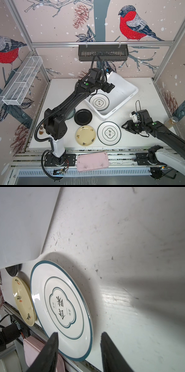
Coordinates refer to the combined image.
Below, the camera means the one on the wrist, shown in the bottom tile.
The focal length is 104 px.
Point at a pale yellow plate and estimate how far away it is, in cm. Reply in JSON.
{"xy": [23, 297], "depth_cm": 34.5}
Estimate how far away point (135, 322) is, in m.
0.114
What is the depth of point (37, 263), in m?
0.187
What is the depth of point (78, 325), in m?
0.174
